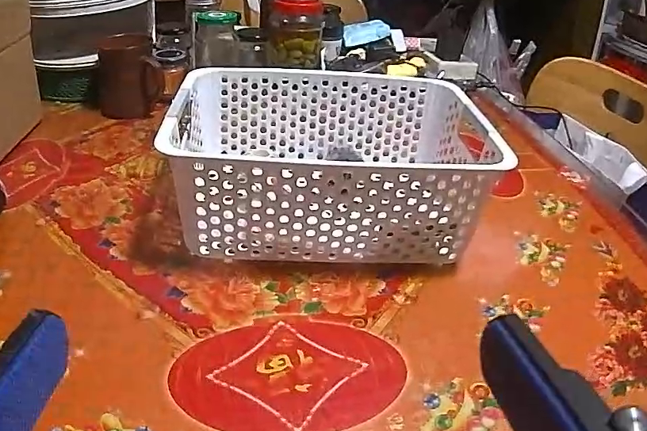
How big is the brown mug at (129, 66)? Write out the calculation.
True size: about 13.6 cm
Opposite edges: (129, 34), (129, 119)
Size in the image = 119 - 34 = 85 px
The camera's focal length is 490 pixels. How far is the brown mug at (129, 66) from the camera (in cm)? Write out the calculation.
Distance = focal length * true size / size in the image = 490 * 13.6 / 85 = 78.4 cm
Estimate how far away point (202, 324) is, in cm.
40.6
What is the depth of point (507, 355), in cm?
9.4
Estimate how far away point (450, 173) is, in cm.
38.6
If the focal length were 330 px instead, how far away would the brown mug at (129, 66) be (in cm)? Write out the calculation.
Distance = focal length * true size / size in the image = 330 * 13.6 / 85 = 52.8 cm
